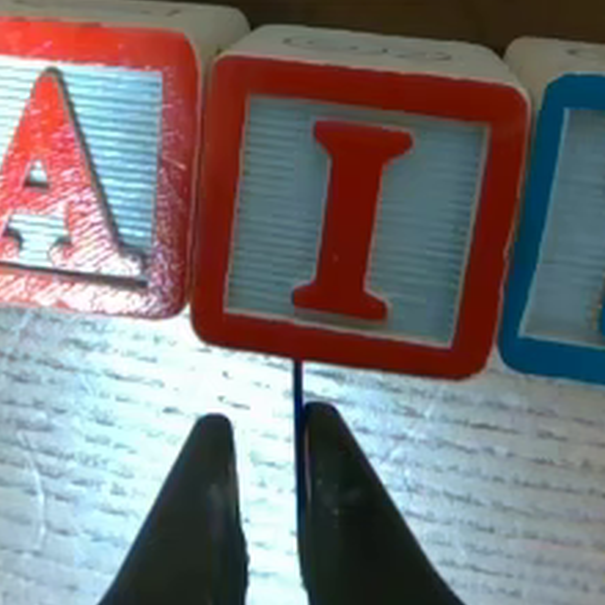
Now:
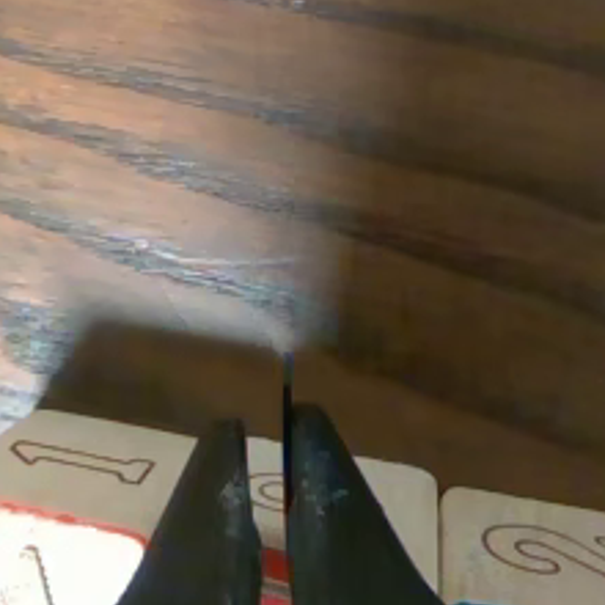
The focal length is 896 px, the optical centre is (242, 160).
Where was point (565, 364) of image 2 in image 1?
out of view
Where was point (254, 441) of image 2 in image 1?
on the gripper
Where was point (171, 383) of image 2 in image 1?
out of view
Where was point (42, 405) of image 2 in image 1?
out of view
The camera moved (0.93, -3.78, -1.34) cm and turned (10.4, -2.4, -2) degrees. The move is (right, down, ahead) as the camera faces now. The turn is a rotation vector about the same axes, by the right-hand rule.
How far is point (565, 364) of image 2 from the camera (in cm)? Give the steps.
Match in image 1: out of view, so can't triangulate
Depth by eye ≈ 11.7 cm
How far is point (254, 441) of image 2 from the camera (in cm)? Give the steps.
Match in image 1: it moves with the camera, so can't triangulate
Depth by eye ≈ 8.5 cm
